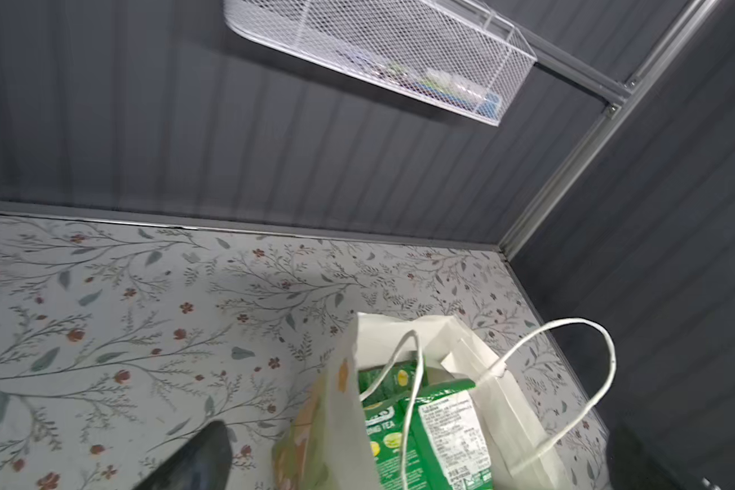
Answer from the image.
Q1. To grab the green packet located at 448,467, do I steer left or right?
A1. The green packet located at 448,467? right.

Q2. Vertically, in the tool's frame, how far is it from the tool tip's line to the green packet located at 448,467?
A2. Looks like 22.6 cm down.

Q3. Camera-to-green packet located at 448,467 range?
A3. 31.9 cm or so.

